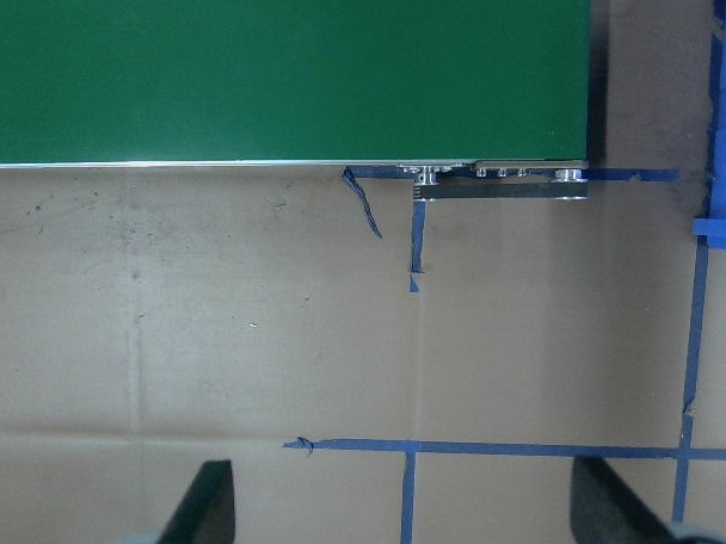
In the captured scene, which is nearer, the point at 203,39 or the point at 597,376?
the point at 203,39

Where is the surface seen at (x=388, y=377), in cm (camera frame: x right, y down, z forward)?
(2.2, 9.3, 48.8)

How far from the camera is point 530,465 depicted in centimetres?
49.2

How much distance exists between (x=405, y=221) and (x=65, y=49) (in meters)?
0.288

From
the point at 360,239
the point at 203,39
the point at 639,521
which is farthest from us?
the point at 360,239

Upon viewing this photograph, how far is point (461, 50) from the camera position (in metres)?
0.390

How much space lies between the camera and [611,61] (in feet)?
1.487

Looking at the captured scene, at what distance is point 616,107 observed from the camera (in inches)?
18.00

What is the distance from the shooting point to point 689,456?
487mm

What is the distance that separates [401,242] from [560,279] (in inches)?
5.46

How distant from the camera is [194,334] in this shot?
0.489 m

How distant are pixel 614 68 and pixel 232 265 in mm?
358

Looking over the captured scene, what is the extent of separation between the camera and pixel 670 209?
465 mm

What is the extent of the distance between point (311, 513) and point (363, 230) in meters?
0.260

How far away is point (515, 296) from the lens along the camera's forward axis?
477mm

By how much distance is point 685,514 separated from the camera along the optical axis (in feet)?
1.618

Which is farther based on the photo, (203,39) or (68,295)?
(68,295)

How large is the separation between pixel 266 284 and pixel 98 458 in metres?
0.225

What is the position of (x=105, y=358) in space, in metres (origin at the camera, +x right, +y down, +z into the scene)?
(-0.229, 0.077, 0.493)

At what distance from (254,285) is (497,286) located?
209 mm

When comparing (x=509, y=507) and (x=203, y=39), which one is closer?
(x=203, y=39)

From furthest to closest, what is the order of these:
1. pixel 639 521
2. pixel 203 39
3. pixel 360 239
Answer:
pixel 360 239 → pixel 203 39 → pixel 639 521

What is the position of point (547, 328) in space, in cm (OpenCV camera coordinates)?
(15.8, 4.9, 47.9)
